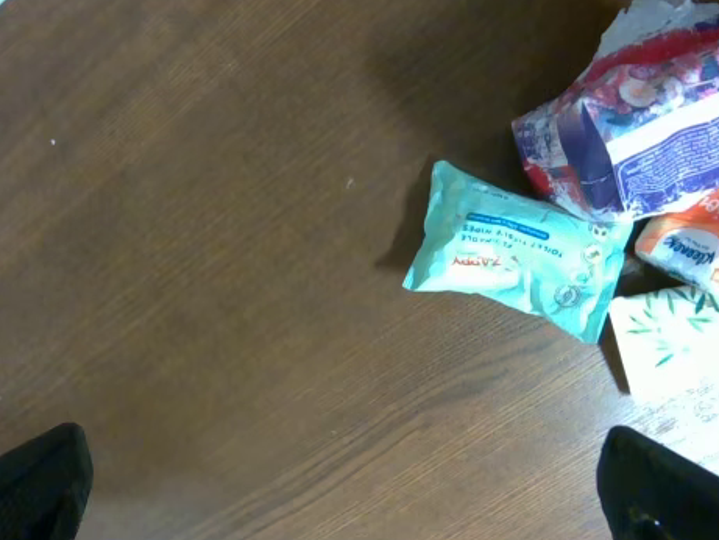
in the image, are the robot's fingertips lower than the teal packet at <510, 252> Yep
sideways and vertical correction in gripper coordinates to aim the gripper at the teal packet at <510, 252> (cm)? Right 10.2 cm; down 4.6 cm
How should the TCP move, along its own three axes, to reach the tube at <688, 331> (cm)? Right 20.4 cm; down 8.5 cm; forward 18.2 cm
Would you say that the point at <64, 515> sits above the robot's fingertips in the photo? Nope
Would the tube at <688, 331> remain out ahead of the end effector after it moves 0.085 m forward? Yep
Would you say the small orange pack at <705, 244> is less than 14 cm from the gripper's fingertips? Nope
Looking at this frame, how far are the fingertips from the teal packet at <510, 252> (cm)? 23.7 cm
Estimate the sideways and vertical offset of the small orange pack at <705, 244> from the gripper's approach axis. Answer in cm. Right 20.4 cm; down 3.3 cm
